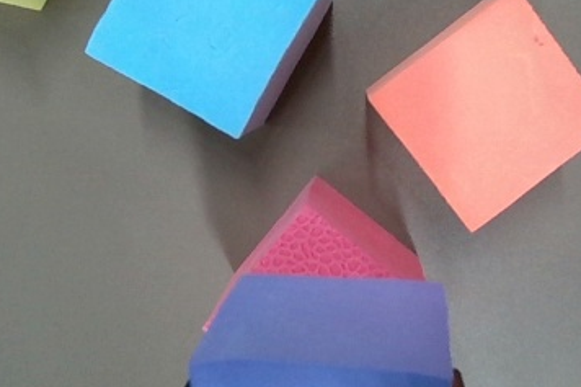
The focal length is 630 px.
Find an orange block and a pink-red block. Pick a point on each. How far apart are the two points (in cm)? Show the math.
Orange block: pixel (490, 106), depth ≈ 21.4 cm
Pink-red block: pixel (330, 252), depth ≈ 22.1 cm
Offset across the image ≈ 7.4 cm
Depth offset = 22.1 − 21.4 = 0.7 cm
Total distance = √(offset across the image² + depth offset²) = √(7.4² + 0.7²) = 7.4 cm
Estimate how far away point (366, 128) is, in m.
0.28
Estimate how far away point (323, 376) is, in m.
0.13
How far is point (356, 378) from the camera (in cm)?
13.2
